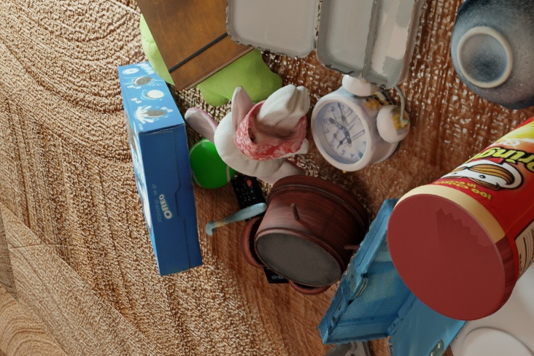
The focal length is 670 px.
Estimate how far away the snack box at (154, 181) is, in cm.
86.2
